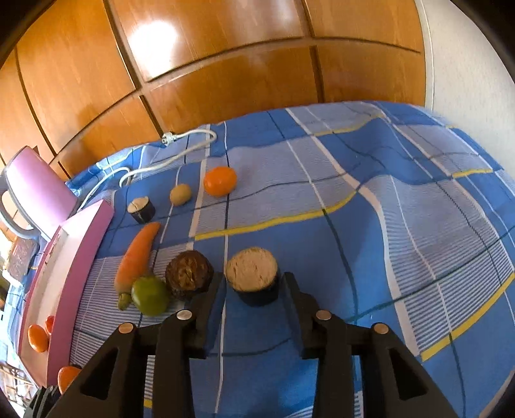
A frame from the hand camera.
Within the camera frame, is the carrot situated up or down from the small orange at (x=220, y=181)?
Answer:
Down
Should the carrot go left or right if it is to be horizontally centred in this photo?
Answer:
Right
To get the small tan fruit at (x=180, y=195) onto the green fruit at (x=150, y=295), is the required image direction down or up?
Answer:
Down
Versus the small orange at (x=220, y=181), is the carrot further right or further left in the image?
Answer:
Left
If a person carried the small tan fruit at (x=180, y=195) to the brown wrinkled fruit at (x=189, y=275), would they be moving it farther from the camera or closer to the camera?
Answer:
Closer
